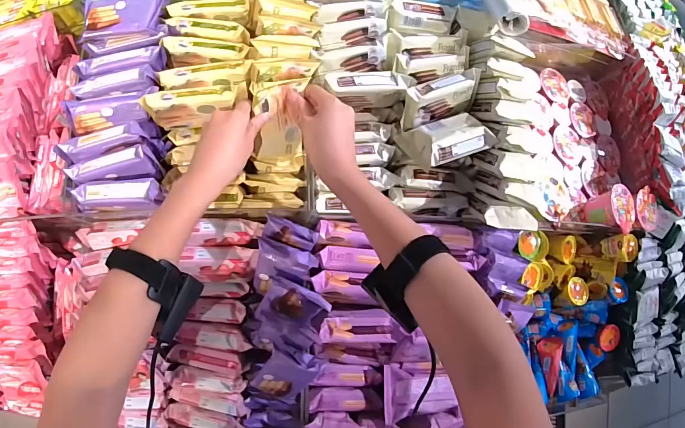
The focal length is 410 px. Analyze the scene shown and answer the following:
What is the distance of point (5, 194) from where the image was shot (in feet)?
1.254

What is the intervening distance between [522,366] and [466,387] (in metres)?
0.047

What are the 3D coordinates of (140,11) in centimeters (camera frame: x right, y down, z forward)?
(-22.7, -26.0, 41.0)

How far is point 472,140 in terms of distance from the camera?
1.643 ft

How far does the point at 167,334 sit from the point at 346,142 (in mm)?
257

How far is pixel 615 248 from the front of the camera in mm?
581

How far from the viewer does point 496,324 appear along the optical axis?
10.82 inches

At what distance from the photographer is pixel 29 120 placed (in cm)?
41.3

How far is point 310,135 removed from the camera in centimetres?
40.8

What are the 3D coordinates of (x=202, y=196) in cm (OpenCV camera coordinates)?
(-12.7, -1.8, 35.5)

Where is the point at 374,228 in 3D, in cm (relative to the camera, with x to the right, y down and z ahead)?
(2.8, 1.2, 35.4)

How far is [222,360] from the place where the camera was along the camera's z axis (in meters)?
0.500

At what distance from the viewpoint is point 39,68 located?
1.379 feet

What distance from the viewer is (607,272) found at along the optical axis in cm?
60.3
